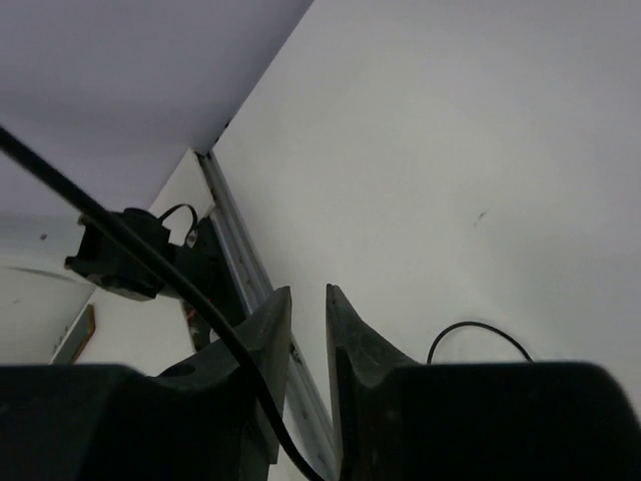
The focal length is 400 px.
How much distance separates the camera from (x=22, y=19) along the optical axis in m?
0.49

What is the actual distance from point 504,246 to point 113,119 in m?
0.59

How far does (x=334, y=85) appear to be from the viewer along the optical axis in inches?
17.67

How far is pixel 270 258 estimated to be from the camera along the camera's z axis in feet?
1.41

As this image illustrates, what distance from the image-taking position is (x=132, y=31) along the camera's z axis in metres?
0.54

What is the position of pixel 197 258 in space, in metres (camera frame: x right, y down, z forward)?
(-0.146, 0.017, 0.462)

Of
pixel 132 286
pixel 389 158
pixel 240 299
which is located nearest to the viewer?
pixel 389 158

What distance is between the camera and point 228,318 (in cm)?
43.4

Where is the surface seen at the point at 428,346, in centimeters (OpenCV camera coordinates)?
(7.3, 7.1, 27.1)

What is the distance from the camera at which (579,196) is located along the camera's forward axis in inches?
9.21

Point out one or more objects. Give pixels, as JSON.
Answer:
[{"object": "cable", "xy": [60, 180]}]

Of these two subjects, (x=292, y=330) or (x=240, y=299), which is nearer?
(x=292, y=330)

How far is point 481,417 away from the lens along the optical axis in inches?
1.20

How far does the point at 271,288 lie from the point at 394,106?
0.703 ft

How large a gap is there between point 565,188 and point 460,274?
0.273 feet

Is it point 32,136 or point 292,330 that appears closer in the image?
point 292,330

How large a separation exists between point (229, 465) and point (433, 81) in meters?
0.35

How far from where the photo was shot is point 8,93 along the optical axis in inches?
21.04
